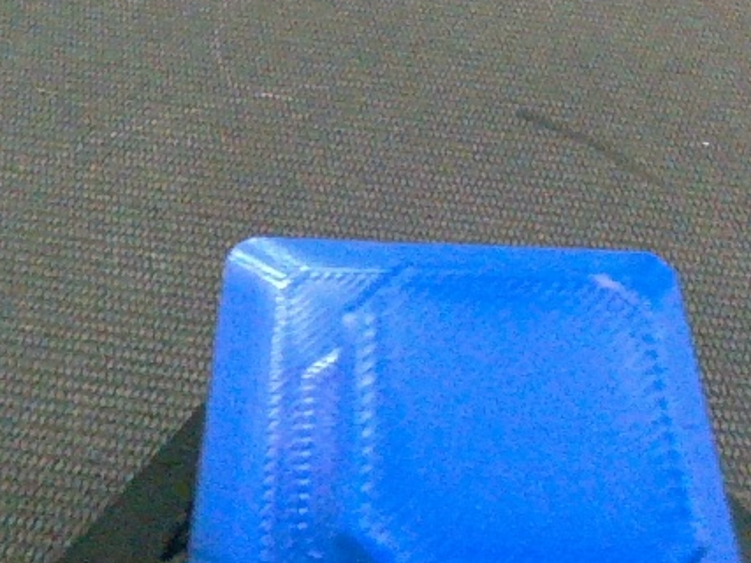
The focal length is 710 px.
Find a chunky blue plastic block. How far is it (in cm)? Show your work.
Position in the image: (458, 447)
Opposite edges: (204, 444), (713, 444)
Apparent size = 713 − 204 = 509 px
True size ≈ 4.5 cm
Depth = focal length × true size / apparent size = 710 × 4.5 / 509 = 6.3 cm
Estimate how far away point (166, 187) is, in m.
0.154
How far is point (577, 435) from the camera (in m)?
0.061
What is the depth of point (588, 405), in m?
0.062
